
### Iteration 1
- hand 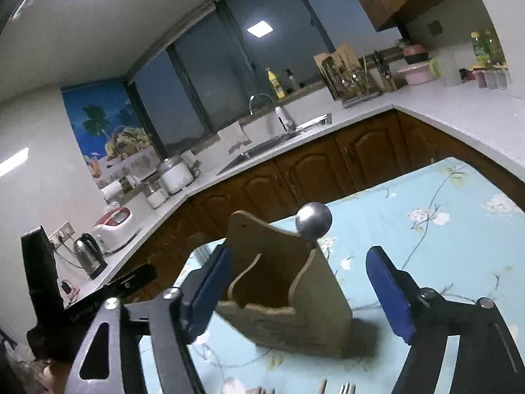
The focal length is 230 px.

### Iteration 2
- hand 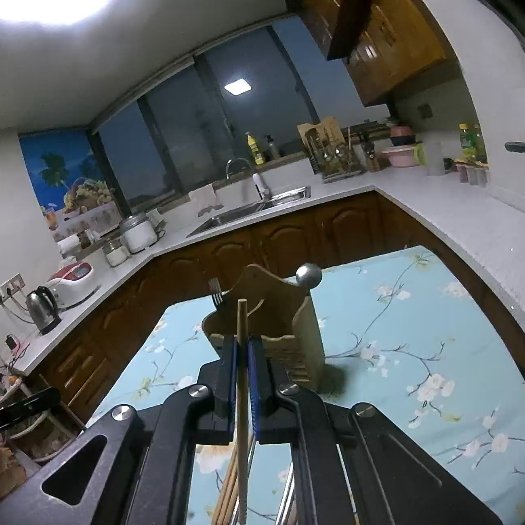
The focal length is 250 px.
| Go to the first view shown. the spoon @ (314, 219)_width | 36 millimeters |
